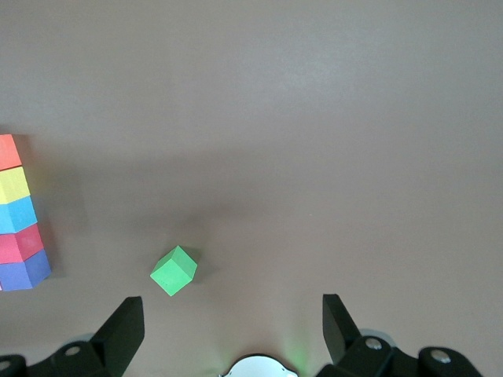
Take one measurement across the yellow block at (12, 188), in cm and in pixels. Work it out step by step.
Physical size ≈ 5.8 cm
Opposite edges: (8, 170), (15, 199)
Size in pixels = √((15 − 8)² + (199 − 170)²) = 30 px
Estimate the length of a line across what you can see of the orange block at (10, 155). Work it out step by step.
Physical size ≈ 6.4 cm
Opposite edges: (10, 134), (10, 167)
Size in pixels = 167 − 134 = 33 px
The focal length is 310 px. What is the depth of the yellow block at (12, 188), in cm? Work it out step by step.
Distance from the camera = focal length × physical size ÷ size in pixels = 310 × 5.8 ÷ 30 = 59.9 cm
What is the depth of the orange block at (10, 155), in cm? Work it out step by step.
Distance from the camera = focal length × physical size ÷ size in pixels = 310 × 6.4 ÷ 33 = 60.1 cm
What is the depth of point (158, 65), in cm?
55.1
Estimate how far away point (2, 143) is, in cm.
55.4
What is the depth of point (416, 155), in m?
0.589
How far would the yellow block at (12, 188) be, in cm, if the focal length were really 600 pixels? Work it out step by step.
Distance from the camera = focal length × physical size ÷ size in pixels = 600 × 5.8 ÷ 30 = 116.0 cm
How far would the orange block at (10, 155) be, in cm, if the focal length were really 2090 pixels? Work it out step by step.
Distance from the camera = focal length × physical size ÷ size in pixels = 2090 × 6.4 ÷ 33 = 405.3 cm
